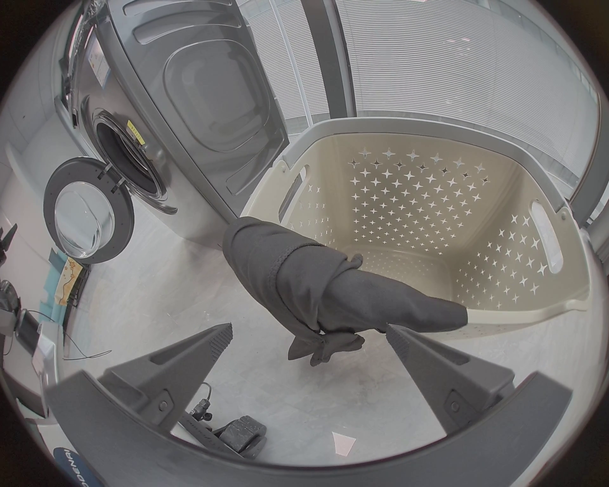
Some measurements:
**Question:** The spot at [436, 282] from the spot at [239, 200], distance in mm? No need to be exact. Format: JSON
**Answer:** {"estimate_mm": 553}

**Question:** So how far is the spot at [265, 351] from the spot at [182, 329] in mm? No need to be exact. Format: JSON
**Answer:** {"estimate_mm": 361}

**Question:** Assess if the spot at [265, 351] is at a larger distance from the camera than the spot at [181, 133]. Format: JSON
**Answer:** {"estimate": true}

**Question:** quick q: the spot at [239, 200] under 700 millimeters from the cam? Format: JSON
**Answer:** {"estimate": true}

